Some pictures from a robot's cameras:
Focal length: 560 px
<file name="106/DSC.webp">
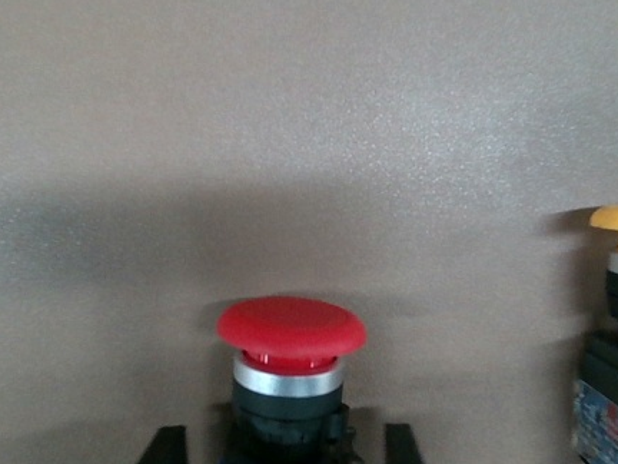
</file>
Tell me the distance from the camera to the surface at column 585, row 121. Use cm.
Approximately 15.8 centimetres
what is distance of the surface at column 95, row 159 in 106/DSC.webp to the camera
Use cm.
Approximately 15.9 centimetres
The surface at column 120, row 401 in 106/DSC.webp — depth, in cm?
Approximately 16.4 centimetres
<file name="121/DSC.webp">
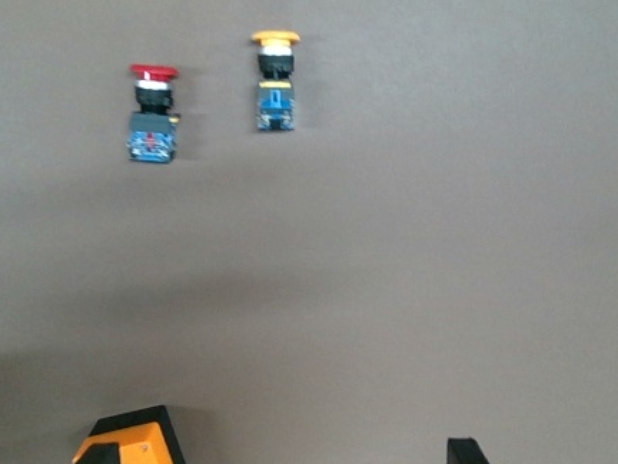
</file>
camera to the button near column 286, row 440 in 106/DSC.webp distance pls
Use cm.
Approximately 14.0 centimetres
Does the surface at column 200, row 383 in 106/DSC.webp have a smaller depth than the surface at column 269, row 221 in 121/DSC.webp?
Yep
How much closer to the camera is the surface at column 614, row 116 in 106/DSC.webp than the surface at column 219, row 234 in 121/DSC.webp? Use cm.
35.0 centimetres
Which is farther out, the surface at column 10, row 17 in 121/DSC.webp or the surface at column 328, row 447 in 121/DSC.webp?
The surface at column 328, row 447 in 121/DSC.webp
